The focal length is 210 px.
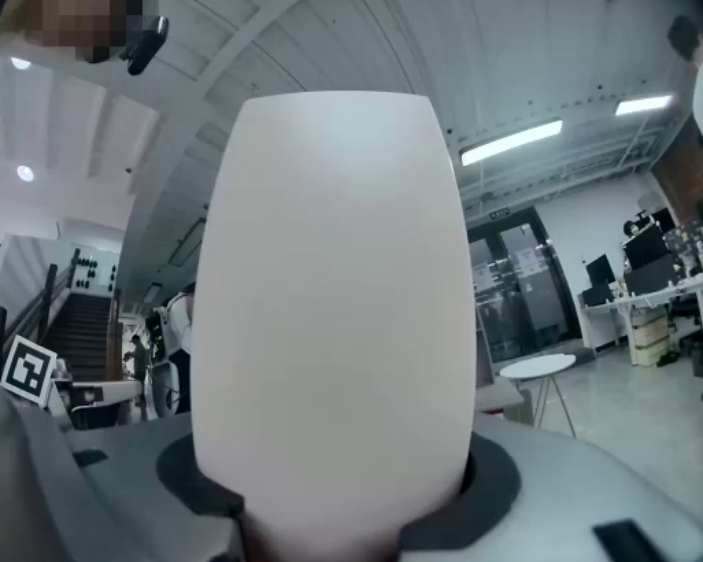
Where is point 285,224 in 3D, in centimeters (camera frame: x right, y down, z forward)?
(-2.0, -1.8, 6.2)

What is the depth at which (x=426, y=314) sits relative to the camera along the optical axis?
5.7cm

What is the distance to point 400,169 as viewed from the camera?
0.07m

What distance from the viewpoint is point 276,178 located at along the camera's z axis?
0.07m

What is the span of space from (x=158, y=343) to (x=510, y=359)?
5.18 metres

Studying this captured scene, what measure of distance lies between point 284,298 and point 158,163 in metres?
2.35

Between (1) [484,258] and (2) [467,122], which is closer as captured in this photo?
(2) [467,122]

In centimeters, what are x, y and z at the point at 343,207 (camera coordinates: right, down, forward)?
(-0.2, -2.3, 6.4)

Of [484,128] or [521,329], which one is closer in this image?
[484,128]

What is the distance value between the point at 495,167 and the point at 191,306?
3750 millimetres

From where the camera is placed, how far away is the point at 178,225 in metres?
2.10

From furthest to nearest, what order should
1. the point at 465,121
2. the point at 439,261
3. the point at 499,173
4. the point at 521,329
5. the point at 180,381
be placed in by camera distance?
the point at 521,329 > the point at 499,173 > the point at 465,121 > the point at 180,381 > the point at 439,261

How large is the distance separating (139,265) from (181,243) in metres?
1.43

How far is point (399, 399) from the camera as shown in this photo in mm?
51

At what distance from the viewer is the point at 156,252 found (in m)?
2.34

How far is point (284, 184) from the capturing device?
2.58 inches

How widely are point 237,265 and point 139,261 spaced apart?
397.2 centimetres

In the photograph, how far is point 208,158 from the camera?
1524 millimetres

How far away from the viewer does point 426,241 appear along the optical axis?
0.205 feet

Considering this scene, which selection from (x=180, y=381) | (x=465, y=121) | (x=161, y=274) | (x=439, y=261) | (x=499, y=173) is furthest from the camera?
(x=161, y=274)

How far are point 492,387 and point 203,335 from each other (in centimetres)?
120.0

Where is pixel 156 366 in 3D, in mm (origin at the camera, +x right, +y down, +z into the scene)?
(-1525, 660, 1145)

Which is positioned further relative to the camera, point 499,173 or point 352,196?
point 499,173
